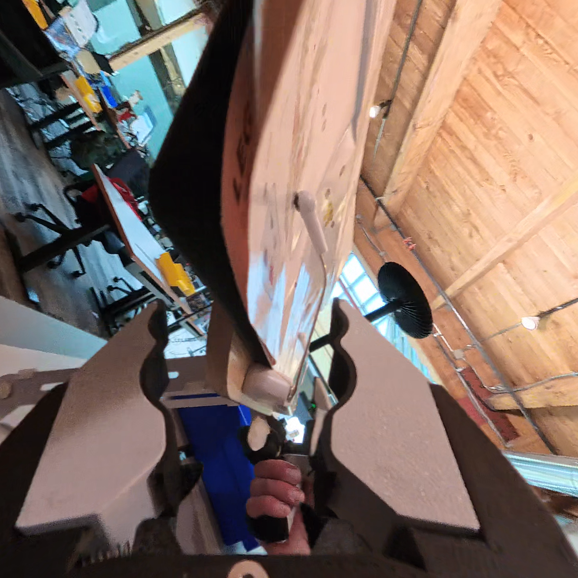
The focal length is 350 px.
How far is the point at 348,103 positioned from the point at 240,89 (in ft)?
0.490

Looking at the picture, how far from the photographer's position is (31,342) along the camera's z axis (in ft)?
0.924

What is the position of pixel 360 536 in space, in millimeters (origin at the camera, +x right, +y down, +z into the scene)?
(13, 47, 63)

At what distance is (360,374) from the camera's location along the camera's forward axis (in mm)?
93

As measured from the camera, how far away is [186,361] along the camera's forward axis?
20.4 cm

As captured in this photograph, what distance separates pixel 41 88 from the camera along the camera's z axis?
196.44 inches

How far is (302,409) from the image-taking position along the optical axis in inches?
183.22

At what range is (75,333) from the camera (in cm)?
37.0

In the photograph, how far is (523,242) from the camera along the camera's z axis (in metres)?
3.199

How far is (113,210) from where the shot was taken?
2.186m

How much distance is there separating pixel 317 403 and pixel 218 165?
0.363 metres

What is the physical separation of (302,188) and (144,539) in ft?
0.439

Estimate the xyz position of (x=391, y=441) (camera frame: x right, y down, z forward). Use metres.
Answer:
(0.021, 0.033, 0.074)

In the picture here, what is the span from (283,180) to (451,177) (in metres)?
3.950

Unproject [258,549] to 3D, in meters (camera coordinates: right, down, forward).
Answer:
(-0.049, 0.400, 0.488)

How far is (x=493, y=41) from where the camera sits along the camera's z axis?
2.771m
